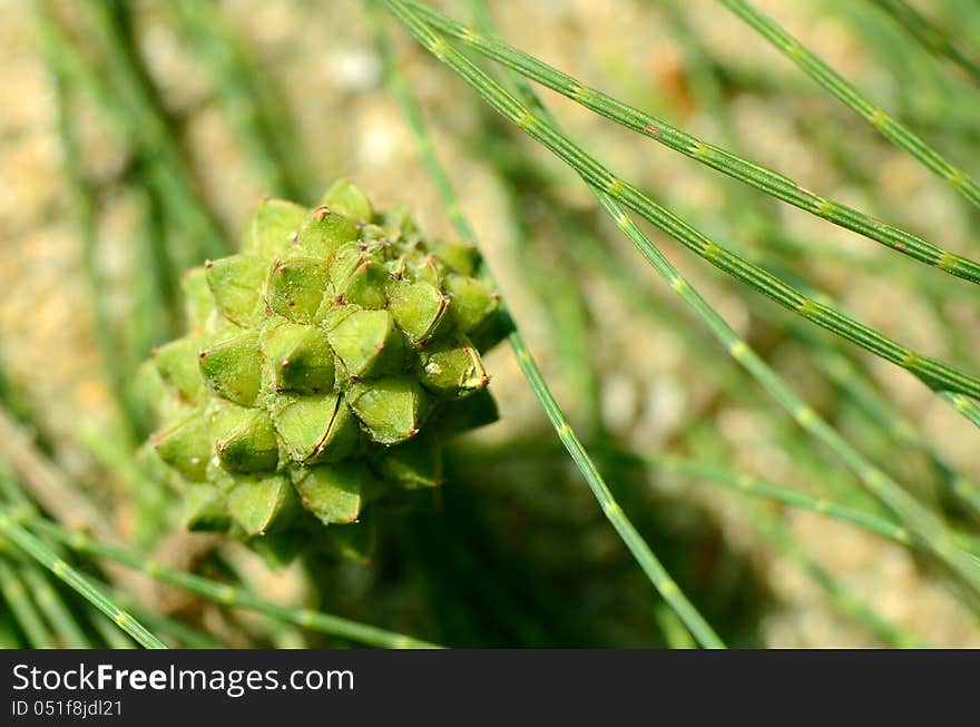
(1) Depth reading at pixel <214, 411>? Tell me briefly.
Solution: Maybe 60 millimetres.
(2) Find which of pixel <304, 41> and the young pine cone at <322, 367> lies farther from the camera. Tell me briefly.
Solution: The farther one is pixel <304, 41>.
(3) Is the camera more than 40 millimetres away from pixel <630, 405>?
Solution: yes
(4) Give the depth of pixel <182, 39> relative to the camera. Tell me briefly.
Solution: 81 millimetres from the camera.
